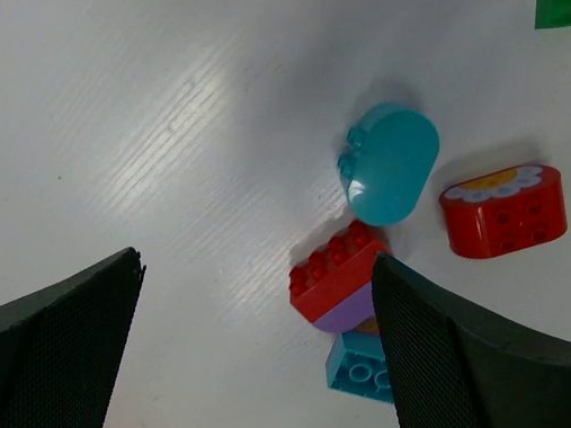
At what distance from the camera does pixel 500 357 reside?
0.217ft

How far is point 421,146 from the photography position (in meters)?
0.223

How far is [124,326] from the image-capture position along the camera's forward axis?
0.134m

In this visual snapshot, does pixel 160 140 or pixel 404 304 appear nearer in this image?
pixel 404 304

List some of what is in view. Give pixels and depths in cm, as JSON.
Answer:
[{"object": "teal brick", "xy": [355, 365], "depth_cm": 26.3}]

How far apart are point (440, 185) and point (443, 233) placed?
0.032m

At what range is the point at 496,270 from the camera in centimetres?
28.4

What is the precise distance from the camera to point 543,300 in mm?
291

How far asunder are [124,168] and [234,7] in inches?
4.44

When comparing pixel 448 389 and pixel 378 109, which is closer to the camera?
pixel 448 389

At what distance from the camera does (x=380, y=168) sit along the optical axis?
0.227m

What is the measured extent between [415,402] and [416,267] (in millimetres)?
187

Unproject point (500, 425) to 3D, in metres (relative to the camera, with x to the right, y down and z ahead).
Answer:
(0.032, 0.031, 0.066)

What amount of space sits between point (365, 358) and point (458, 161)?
0.421ft

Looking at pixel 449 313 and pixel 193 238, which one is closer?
pixel 449 313

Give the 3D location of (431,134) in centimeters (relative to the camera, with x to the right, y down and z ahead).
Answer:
(7.3, -4.0, 22.1)

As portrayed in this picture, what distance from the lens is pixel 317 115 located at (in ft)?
0.814

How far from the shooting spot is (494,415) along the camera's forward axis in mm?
67
